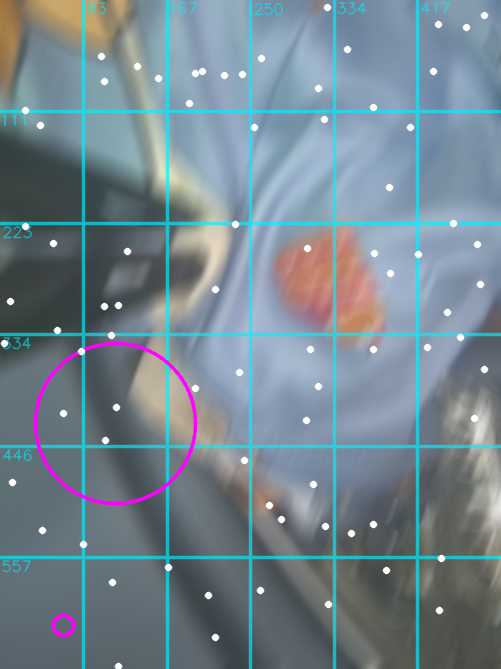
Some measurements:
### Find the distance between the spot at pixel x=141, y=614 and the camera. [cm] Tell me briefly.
I'd say 14.6 cm.

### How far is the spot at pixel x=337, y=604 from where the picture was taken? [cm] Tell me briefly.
It's about 16.5 cm away.

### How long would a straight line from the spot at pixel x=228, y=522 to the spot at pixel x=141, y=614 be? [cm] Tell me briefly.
~3.2 cm

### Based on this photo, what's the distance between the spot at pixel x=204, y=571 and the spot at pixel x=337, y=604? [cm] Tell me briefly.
3.6 cm

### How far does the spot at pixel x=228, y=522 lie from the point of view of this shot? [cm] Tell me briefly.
Depth: 16.8 cm.

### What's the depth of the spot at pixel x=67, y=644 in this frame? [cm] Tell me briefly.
Roughly 13.6 cm from the viewpoint.

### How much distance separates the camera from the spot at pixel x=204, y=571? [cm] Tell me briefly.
15.8 cm, roughly.

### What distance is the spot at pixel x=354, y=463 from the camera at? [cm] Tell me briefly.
Its depth is about 12.8 cm.

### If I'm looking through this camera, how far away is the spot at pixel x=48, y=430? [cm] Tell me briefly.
It's 15.3 cm away.

